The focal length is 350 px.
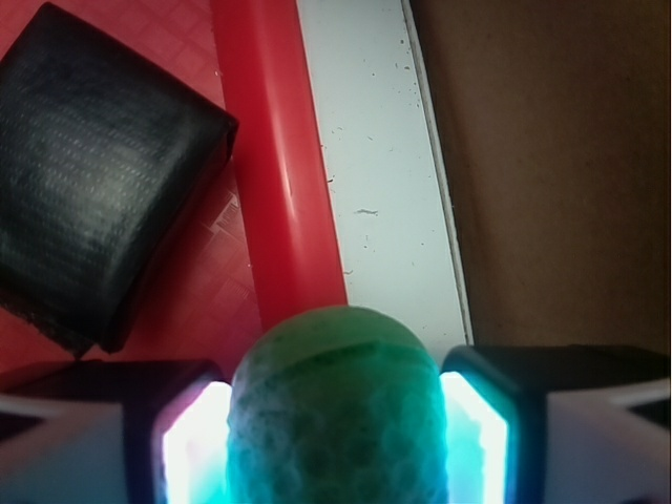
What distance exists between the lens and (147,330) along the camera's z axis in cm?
7.8

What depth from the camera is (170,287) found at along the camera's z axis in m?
0.080

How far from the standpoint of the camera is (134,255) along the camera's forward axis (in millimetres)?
58

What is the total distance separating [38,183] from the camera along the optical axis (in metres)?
0.054

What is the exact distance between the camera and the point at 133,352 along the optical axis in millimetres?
77

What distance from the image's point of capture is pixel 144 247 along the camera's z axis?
0.059 m

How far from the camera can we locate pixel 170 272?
0.080 metres

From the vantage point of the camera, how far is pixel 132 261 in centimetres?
5.8

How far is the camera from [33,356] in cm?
7.1
